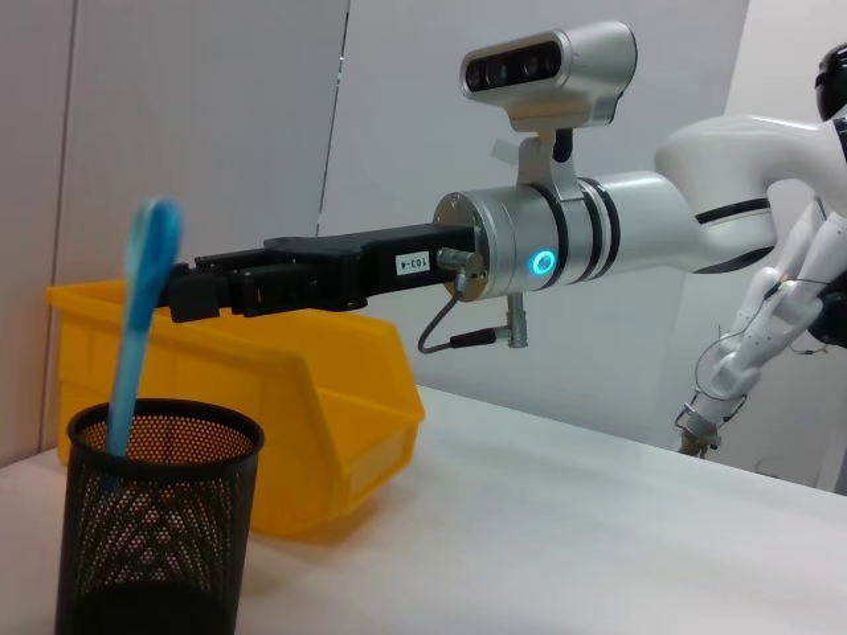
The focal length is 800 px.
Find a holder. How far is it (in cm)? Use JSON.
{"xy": [159, 516], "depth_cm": 32.4}
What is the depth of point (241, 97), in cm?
70.5
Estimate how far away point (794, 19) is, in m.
2.197
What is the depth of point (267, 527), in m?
0.487
